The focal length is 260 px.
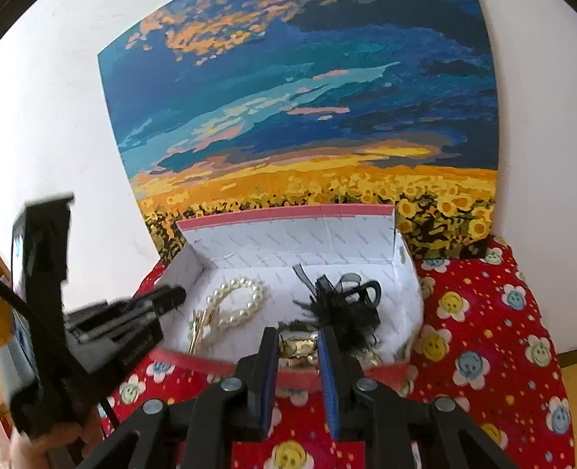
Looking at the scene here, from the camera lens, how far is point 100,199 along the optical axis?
17.57 inches

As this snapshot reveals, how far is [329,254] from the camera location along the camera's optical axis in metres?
0.32

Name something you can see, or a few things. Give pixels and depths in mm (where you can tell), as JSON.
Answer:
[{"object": "sunflower-field painting", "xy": [304, 100], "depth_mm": 245}, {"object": "pearl bracelet", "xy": [248, 298]}, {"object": "red cloth", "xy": [488, 357], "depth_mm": 166}]

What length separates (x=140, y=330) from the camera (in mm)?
130

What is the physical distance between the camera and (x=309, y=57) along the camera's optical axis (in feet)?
0.72

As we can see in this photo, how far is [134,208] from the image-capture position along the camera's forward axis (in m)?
0.43

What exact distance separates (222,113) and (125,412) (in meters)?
0.35

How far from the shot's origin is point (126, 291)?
1.975ft

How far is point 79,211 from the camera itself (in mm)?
487

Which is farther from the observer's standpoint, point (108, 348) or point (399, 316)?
point (399, 316)

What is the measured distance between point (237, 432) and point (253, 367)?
2.6 cm

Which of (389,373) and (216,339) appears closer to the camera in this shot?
(389,373)

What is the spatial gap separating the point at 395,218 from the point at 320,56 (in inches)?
7.28

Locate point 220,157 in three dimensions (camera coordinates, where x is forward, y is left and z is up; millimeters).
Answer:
(297, 80, 93)

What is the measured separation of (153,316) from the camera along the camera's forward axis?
0.15 metres

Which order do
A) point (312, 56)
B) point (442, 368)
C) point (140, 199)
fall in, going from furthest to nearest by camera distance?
point (140, 199) → point (312, 56) → point (442, 368)

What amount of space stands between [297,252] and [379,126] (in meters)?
0.18

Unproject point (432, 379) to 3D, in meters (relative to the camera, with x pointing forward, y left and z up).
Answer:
(0.171, -0.123, -0.119)
